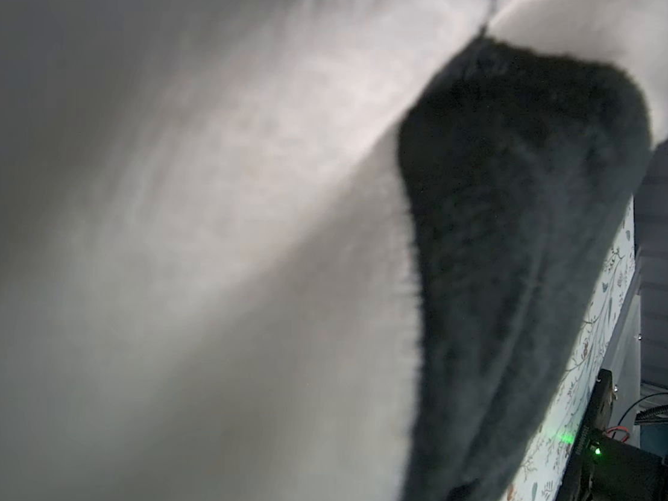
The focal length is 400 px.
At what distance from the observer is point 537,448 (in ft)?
1.074

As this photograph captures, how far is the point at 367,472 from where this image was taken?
0.073m

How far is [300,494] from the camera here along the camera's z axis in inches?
2.74

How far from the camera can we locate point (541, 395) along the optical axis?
0.092 meters

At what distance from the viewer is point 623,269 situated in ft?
1.580

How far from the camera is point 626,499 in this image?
0.378 metres

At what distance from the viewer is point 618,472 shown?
38.8 centimetres
